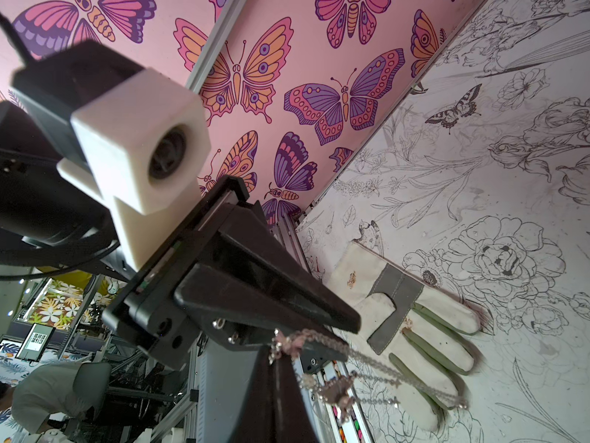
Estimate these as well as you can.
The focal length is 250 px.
Compute the norm of the vector from point [469, 296] to point [153, 87]. In inches, please.
=> 15.6
For this image, determine the depth of point [469, 296]. In inches, please.
=> 13.4
Point [77, 109] or point [491, 199], which one's closer?
=> point [77, 109]
How far apart, point to point, are point [491, 199] and point [77, 109]? In inches, please.
=> 17.5
is point [225, 40] further away than 30 in from cam
=> No.
I want to know how far point [288, 101] is from the camera. In inches, please.
=> 23.3
I'm trying to figure out if point [246, 154] or point [153, 87] is closer to the camera. Which?
=> point [153, 87]
